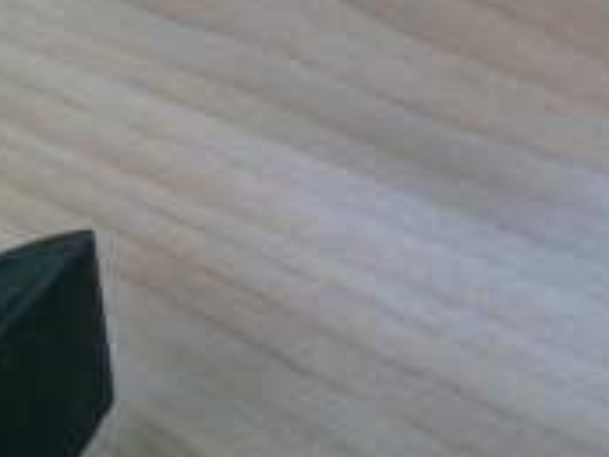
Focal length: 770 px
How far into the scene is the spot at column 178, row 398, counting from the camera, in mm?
100 mm
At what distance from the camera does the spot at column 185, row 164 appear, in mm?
114 mm
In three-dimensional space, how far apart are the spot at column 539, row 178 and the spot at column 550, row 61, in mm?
20 mm
